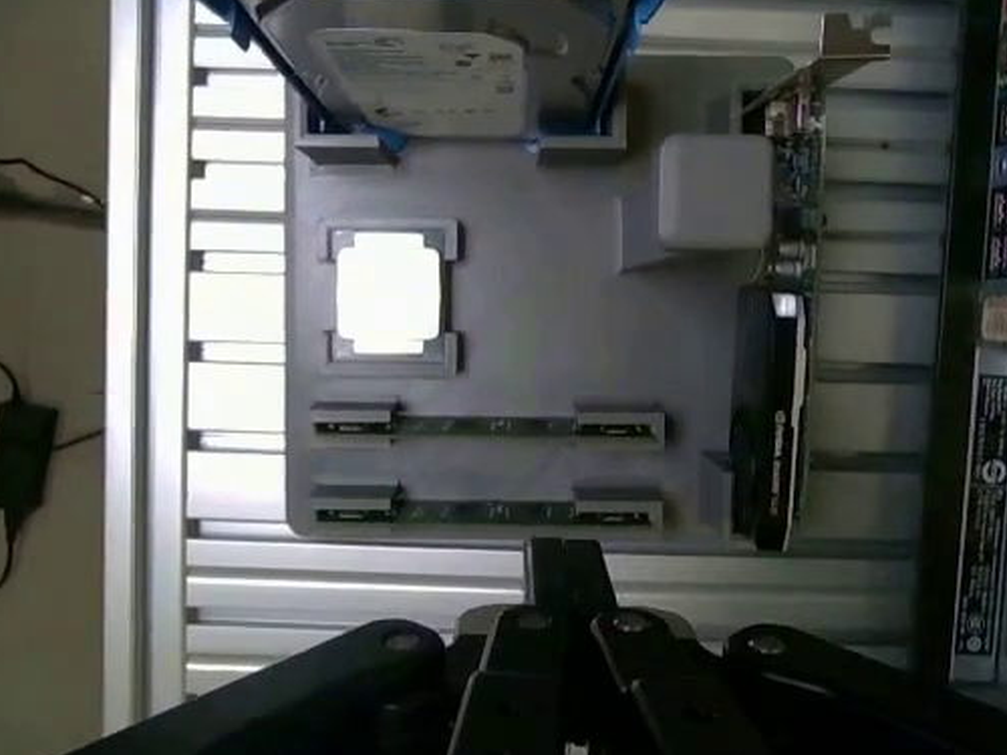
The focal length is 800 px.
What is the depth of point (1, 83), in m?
1.23
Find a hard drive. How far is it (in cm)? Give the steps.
Pixel: (419, 23)
Edge pixels: (218, 13), (640, 26)
Size in pixels = √((640 - 218)² + (26 - 13)²) = 422 px
Actual size ≈ 11.1 cm
Depth = focal length · actual size / size in pixels = 800 · 11.1 / 422 = 21.0 cm
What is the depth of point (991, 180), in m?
0.32
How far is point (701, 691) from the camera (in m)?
0.09
